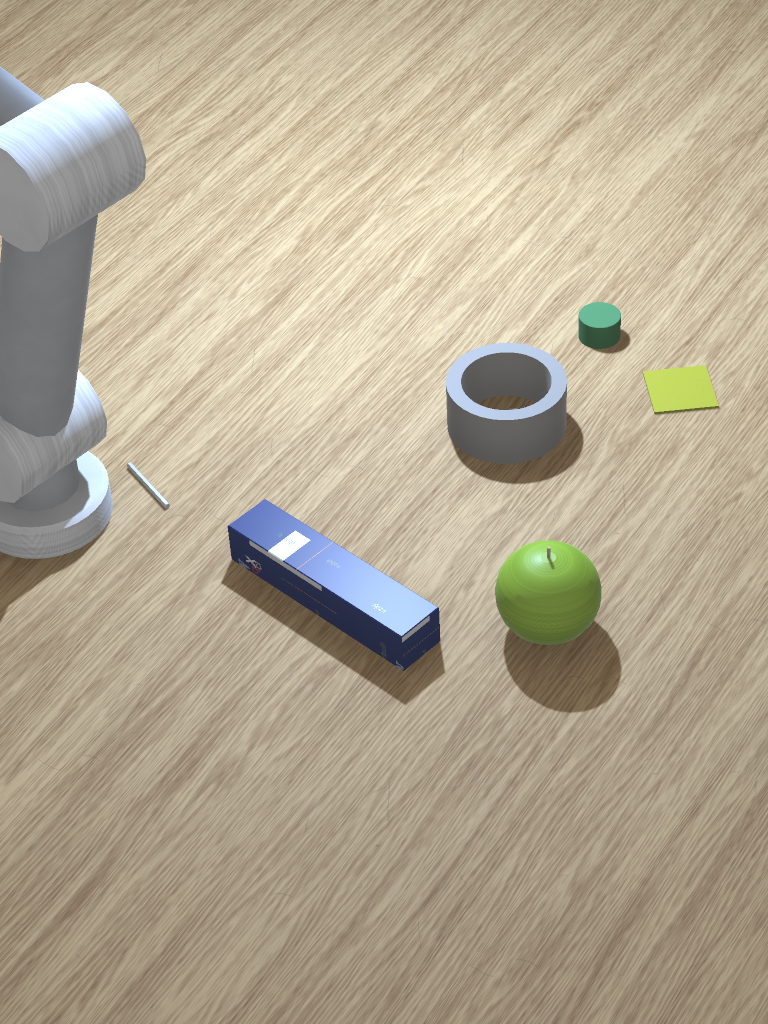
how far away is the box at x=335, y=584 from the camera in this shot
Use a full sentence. The distance from the camera to the box at x=335, y=584 is 176 cm.
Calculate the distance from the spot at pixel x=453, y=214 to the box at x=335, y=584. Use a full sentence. In the real scene, the spot at pixel x=453, y=214 and the box at x=335, y=584 are separated by 55 cm, point to point.
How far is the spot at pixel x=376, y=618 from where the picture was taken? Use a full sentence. In camera coordinates, the spot at pixel x=376, y=618 has a depth of 173 cm.
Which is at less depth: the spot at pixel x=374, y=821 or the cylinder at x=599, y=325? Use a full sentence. In the depth comparison of the spot at pixel x=374, y=821 and the cylinder at x=599, y=325, the closer one is the spot at pixel x=374, y=821.
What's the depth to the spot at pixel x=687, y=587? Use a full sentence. The spot at pixel x=687, y=587 appears at a camera distance of 180 cm.
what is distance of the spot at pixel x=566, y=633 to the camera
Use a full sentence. The image puts the spot at pixel x=566, y=633 at a depth of 172 cm.
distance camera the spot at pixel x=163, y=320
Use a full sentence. Looking through the camera, the spot at pixel x=163, y=320 is about 208 cm away.
